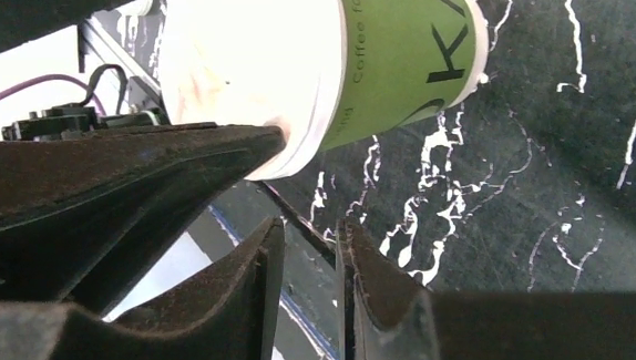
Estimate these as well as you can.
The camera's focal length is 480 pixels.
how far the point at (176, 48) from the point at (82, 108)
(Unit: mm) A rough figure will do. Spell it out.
Three hundred twenty millimetres
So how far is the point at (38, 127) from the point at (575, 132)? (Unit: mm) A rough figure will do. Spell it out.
Four hundred eight millimetres
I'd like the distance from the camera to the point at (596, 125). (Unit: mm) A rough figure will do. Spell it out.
One hundred seventy-nine millimetres
